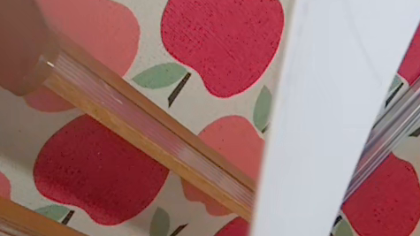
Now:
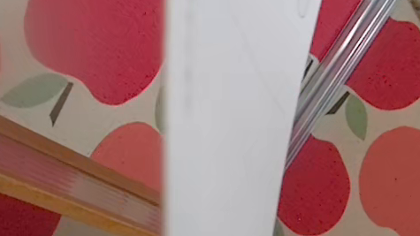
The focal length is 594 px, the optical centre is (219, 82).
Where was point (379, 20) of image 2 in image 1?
out of view
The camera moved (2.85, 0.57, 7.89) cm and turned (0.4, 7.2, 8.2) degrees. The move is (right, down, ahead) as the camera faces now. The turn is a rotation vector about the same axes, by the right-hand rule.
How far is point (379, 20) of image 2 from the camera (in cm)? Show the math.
In image 1: out of view, so can't triangulate
Estimated depth ≈ 87.9 cm
